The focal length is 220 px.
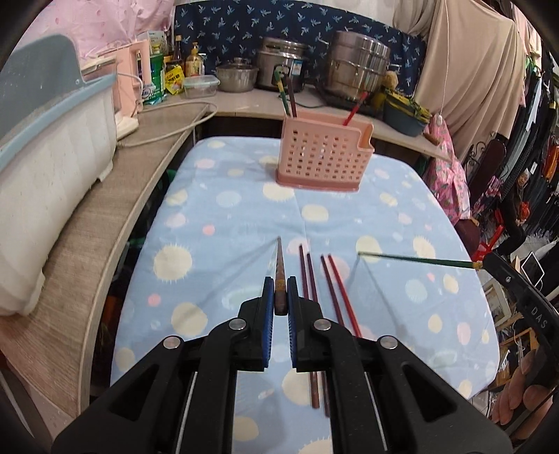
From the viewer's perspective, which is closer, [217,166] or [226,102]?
[217,166]

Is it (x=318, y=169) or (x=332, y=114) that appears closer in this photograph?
(x=318, y=169)

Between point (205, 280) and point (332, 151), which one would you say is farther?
point (332, 151)

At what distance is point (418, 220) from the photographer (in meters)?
0.419

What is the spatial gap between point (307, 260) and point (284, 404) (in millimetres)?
207

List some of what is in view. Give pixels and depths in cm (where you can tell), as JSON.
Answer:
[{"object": "pink basket", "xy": [322, 157], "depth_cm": 38.4}, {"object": "spotted tablecloth", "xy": [217, 223], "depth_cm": 34.1}, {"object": "brown chopstick", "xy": [279, 265]}]

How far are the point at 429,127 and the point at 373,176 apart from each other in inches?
35.50

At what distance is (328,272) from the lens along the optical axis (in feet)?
1.009

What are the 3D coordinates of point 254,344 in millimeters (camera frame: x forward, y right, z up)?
(70, -9, -44)

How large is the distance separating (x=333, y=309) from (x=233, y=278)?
14.2cm

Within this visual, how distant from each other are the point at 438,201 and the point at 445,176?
0.143 m

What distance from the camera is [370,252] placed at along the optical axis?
34.2 centimetres

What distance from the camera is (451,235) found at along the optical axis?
407 millimetres

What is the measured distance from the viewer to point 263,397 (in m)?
0.185

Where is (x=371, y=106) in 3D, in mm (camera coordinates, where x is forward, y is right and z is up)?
(809, 420, 548)

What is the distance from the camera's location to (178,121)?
0.460 m

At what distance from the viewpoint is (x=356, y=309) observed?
272 mm

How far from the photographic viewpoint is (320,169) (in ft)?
1.331
